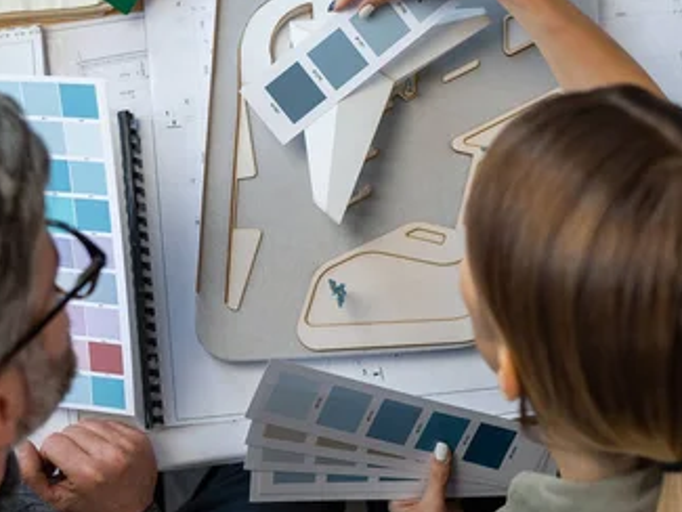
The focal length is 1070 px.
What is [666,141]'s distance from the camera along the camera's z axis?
71cm

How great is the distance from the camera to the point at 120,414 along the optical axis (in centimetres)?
110

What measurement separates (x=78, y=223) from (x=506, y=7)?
0.51 m

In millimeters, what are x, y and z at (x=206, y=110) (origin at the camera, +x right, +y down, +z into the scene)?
(-150, -163, 1189)

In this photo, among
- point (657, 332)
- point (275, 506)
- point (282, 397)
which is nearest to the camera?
point (657, 332)

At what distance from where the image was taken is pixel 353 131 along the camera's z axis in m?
1.14

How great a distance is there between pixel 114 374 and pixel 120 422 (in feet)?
0.18

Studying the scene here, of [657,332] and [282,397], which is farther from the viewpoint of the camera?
[282,397]

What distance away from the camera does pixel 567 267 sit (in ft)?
2.29

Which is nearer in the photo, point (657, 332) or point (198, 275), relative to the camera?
point (657, 332)

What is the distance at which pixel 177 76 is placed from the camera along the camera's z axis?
1201mm

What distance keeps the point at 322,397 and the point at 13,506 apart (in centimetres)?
31

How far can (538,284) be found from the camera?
714 mm

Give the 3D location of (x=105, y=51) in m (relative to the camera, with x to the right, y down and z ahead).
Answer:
(-0.27, -0.23, 1.21)

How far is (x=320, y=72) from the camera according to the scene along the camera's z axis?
115cm

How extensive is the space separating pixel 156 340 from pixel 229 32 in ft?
1.17

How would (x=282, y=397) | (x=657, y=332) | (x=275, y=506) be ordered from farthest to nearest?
(x=275, y=506) > (x=282, y=397) > (x=657, y=332)

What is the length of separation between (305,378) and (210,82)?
1.20ft

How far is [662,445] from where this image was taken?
0.74m

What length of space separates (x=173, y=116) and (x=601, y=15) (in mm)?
504

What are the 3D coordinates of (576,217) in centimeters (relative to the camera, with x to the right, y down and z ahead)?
(15, -2, 70)

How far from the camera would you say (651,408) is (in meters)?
0.72
